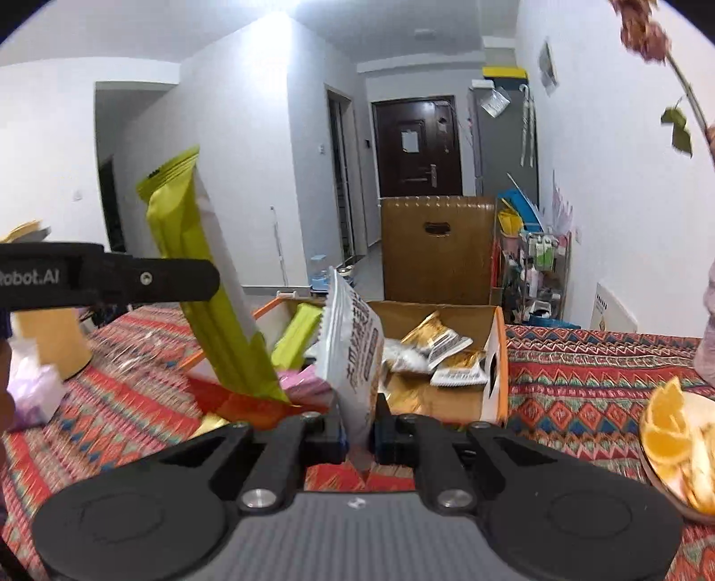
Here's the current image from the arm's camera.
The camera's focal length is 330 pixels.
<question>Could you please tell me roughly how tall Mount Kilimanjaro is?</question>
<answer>About 5,895 metres</answer>
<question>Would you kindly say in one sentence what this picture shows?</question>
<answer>A black gripper holds a white packet in front of an open box of wrapped items on a patterned cloth.</answer>
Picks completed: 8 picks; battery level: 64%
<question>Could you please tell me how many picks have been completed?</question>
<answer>8 picks have been completed.</answer>
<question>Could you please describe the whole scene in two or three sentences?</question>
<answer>A table covered with a red patterned cloth holds an open box of wrapped packets, with a plate of orange slices at the right. A black gripper is in the foreground holding a white packet, and a green packet is held up at the left. Behind the table are white walls, a dark door and a cluttered shelf.</answer>
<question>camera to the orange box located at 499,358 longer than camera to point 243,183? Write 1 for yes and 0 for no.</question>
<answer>0</answer>
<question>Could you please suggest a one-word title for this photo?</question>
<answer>Packets</answer>
